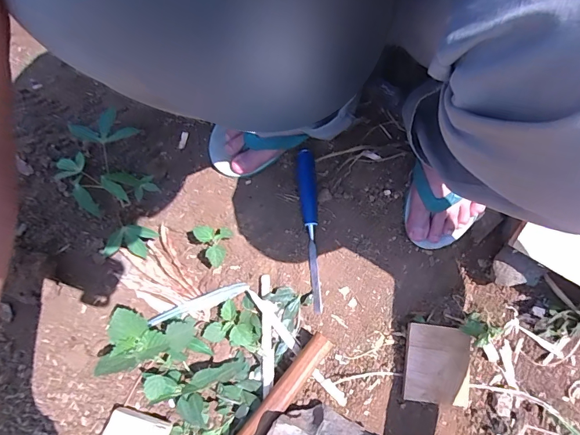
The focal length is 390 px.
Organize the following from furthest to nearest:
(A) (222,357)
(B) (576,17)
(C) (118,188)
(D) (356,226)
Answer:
(D) (356,226) > (A) (222,357) > (C) (118,188) > (B) (576,17)

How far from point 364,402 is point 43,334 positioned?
1.274 feet

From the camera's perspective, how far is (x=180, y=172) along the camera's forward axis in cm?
54.8

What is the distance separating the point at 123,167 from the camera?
20.31 inches

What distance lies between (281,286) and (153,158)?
0.24m

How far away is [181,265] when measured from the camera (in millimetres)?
507

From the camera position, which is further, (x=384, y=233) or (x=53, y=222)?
(x=384, y=233)

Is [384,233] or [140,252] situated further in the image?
[384,233]

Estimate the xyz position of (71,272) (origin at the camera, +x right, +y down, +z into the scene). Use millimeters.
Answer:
(-258, 66, 478)

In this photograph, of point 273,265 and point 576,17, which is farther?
point 273,265

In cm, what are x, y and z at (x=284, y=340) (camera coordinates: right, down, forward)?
(-0.6, 16.0, 50.3)

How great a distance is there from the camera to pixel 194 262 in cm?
52.0

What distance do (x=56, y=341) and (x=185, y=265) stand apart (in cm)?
16.6

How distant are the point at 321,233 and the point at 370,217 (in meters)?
0.07

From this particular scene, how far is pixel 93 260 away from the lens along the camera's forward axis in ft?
1.59

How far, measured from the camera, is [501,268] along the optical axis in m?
0.50

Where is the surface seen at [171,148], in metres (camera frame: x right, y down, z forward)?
(-0.164, -0.095, 0.562)

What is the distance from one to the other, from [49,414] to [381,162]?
53.0 centimetres

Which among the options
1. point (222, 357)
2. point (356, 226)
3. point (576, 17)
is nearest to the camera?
point (576, 17)

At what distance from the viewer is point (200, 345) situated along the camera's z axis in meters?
0.49

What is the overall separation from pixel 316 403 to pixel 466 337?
0.686 feet

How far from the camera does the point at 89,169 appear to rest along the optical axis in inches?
19.39

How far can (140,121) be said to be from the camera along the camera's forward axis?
56.1cm
